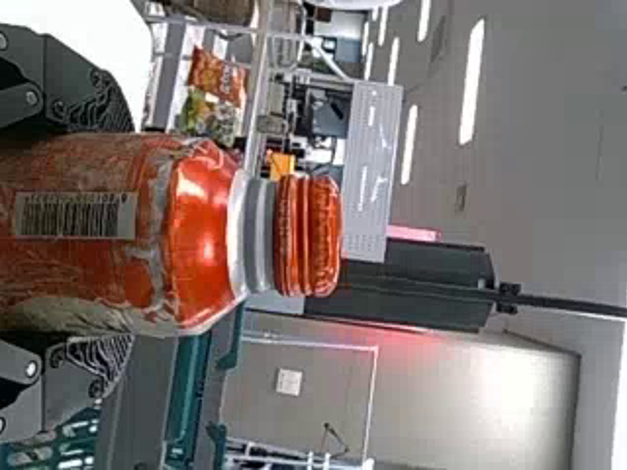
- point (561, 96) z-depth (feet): 9.6
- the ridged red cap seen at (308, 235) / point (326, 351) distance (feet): 7.5
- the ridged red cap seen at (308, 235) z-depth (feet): 0.4
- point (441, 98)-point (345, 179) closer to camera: point (345, 179)
